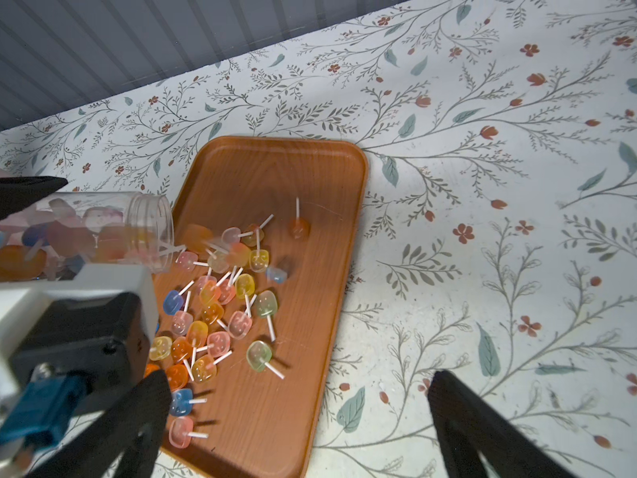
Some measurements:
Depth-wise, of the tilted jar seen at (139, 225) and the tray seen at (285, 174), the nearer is the tilted jar.
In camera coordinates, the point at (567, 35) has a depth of 11.4 inches.
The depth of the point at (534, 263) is 8.9 inches.
